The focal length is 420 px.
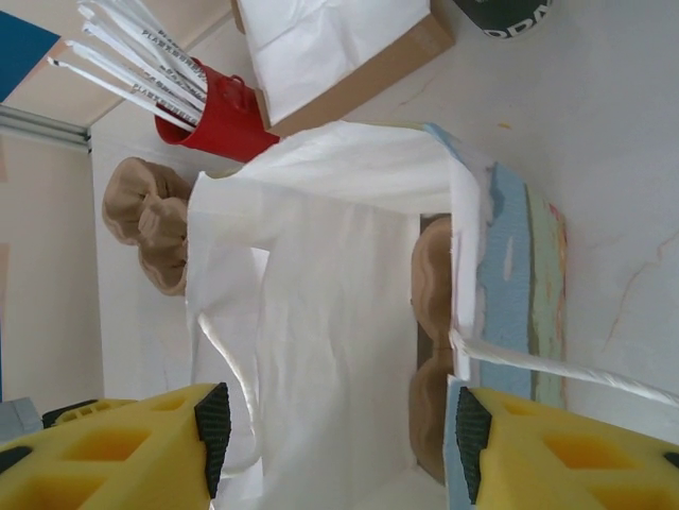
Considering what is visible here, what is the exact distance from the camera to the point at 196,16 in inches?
24.05

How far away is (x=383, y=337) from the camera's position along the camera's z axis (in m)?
0.328

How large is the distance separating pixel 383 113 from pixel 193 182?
0.324 metres

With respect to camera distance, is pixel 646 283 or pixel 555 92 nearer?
pixel 646 283

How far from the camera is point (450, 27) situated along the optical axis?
1.291 feet

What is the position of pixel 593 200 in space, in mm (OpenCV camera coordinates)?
(201, -43, 325)

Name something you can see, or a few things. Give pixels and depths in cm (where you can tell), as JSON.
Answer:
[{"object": "bag", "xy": [318, 266], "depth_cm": 26.9}, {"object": "white handle", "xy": [552, 367]}]

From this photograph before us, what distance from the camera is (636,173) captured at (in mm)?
310

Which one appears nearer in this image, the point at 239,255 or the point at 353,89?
the point at 239,255

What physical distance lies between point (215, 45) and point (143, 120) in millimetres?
202

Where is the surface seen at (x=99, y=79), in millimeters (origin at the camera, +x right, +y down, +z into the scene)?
(-258, -190, 447)

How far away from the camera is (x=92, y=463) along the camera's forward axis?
0.197 feet

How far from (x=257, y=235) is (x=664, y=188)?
29.3cm

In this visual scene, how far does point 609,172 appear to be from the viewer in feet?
1.048

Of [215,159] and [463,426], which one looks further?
[215,159]

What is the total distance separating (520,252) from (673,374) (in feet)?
0.627

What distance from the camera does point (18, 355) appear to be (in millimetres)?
726

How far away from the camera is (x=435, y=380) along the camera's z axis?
1.145 ft
